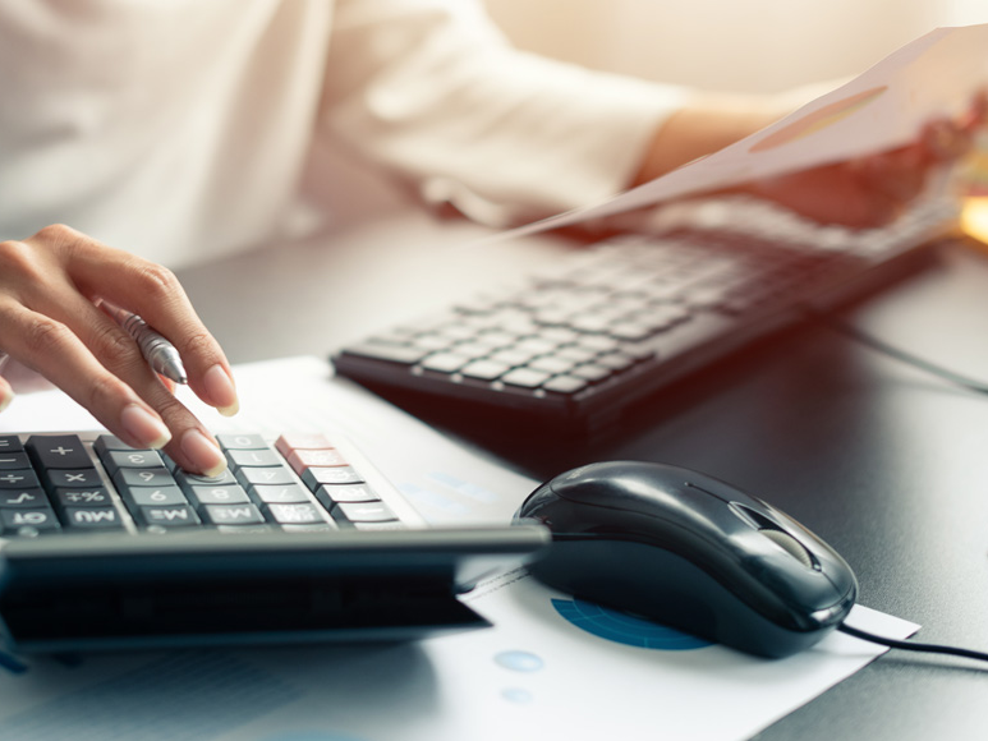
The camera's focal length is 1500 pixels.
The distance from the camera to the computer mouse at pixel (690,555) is 0.426 metres.
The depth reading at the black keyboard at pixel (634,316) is 0.652 metres.
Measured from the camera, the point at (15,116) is 0.827 metres away.
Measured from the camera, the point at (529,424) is 0.571 metres away.
